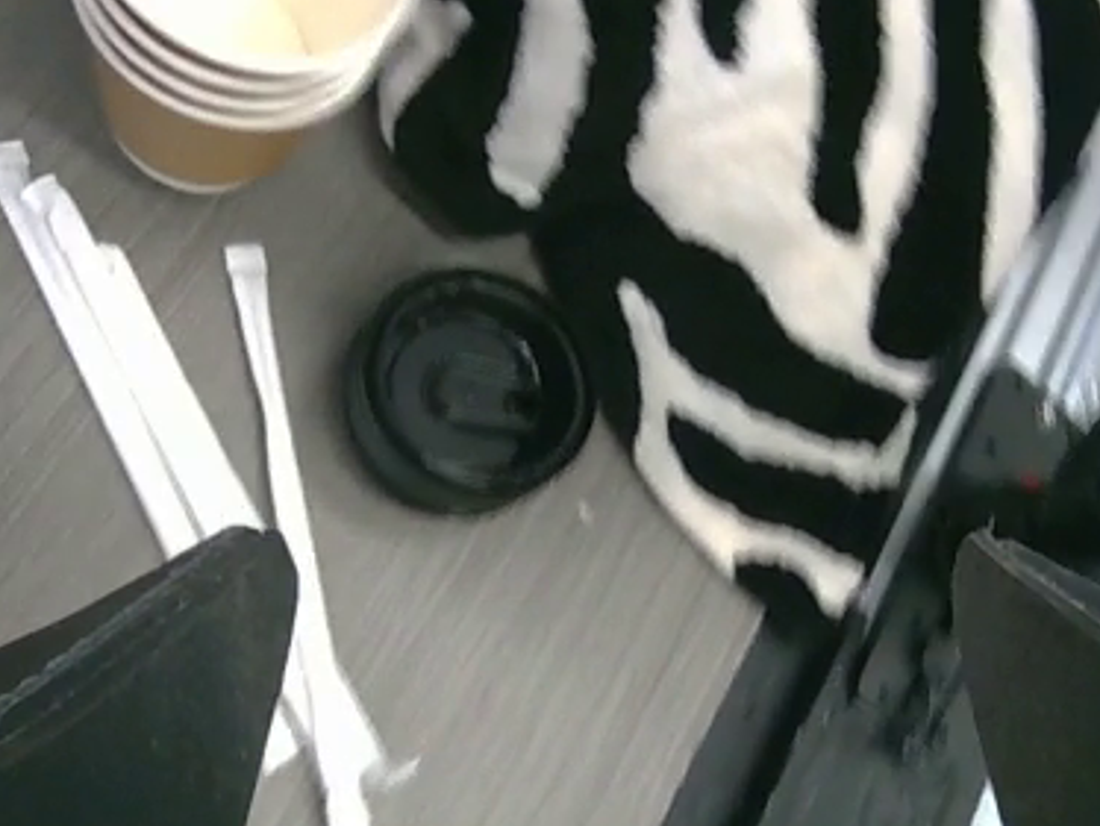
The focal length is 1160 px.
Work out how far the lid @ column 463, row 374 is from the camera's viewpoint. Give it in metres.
0.434
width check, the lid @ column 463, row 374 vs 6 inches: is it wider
No.
